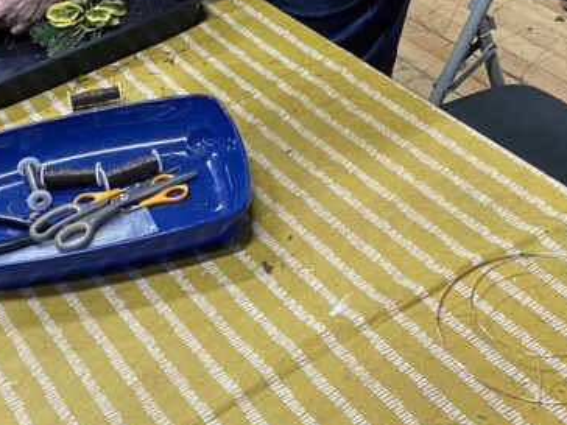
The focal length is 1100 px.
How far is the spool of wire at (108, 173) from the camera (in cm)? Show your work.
Edge pixels: (40, 183), (162, 167)
Actual span ≈ 13.7 cm
Span in the image = √((162 − 40)² + (183 − 167)²) = 123 px
Depth = focal length × actual span ÷ span in the image = 1100 × 13.7 ÷ 123 = 122.5 cm
